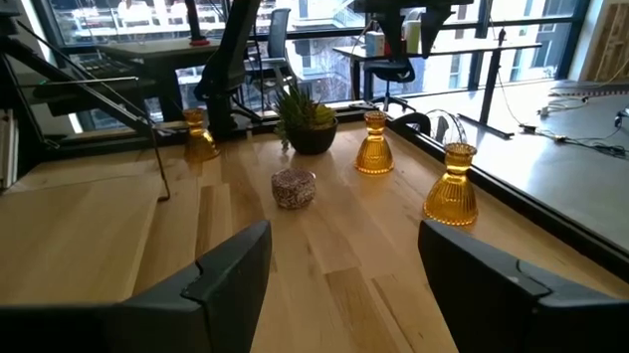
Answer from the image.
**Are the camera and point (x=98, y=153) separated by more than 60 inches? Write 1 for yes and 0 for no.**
0

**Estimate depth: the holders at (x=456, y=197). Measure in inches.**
15.8 inches

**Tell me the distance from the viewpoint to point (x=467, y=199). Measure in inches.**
15.8 inches

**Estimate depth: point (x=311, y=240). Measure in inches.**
15.4 inches

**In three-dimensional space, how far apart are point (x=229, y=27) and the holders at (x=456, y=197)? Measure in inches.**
19.9 inches

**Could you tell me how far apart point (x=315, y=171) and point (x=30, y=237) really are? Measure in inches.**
15.0 inches

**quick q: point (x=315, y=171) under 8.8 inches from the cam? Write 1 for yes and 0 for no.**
0

